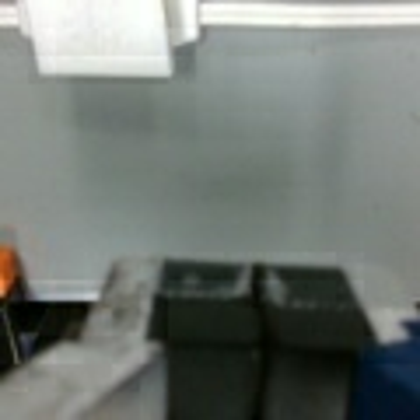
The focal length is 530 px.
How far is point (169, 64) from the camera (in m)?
0.163
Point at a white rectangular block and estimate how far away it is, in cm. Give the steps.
Pixel: (68, 36)
Edges: (33, 38), (166, 38)
Span in the image = 166 - 33 = 133 px
Physical span ≈ 4.1 cm
Depth = focal length × physical span / span in the image = 530 × 4.1 / 133 = 16.3 cm
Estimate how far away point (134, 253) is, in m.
0.226
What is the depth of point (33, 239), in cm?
22.3
